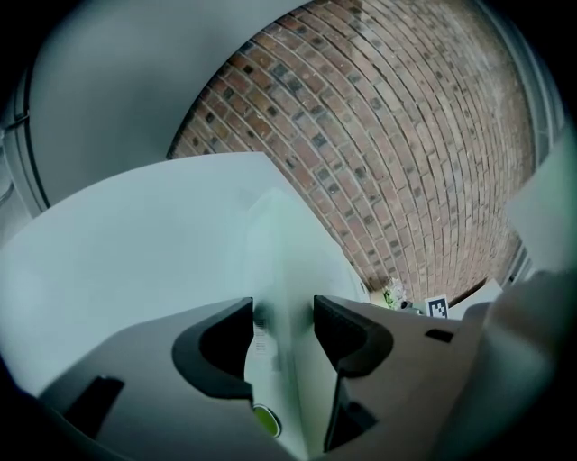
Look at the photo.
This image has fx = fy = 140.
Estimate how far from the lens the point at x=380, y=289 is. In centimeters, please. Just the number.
64.3

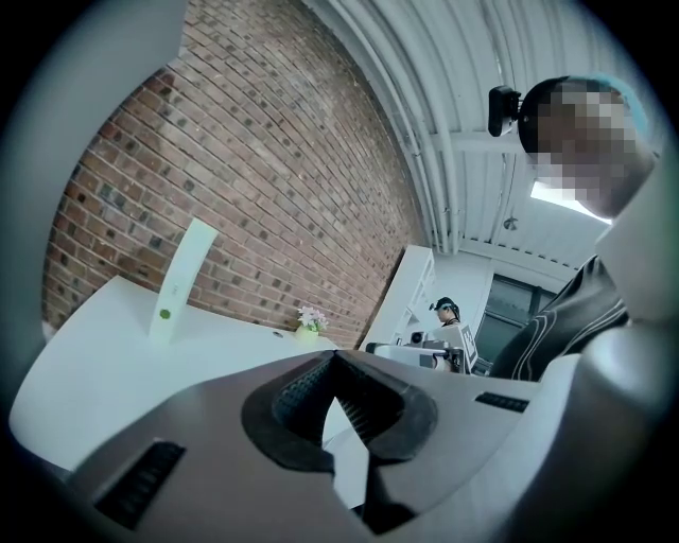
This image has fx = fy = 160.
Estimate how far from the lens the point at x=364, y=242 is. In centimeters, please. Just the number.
122.7

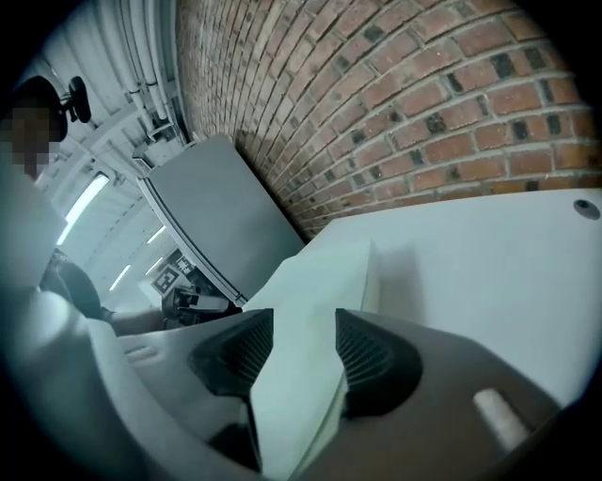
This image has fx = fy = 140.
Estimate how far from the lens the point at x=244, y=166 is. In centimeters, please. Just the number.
74.5

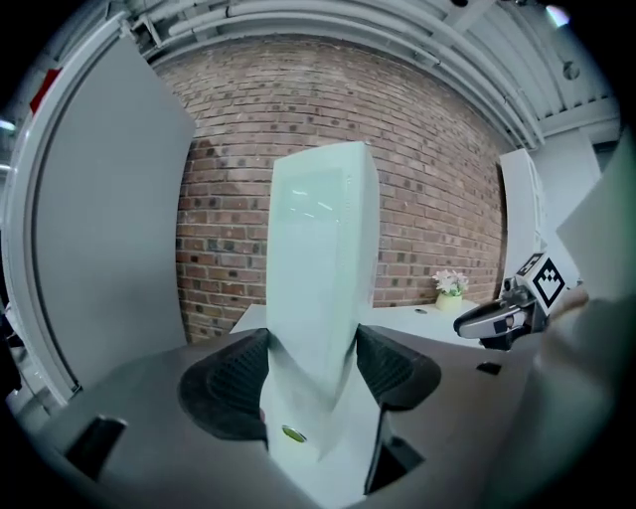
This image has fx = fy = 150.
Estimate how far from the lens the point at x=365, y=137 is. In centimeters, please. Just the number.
57.9

